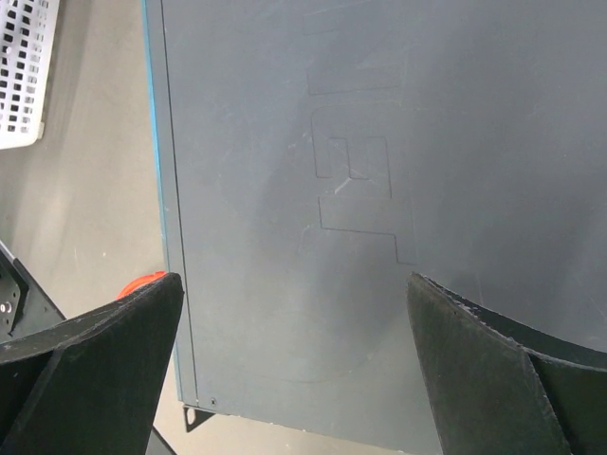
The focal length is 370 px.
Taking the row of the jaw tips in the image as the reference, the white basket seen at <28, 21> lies above it.
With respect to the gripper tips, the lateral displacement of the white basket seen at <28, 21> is 25.6 cm to the left.
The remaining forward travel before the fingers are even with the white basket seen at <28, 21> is 29.8 cm.
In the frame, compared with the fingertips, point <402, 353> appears lower.
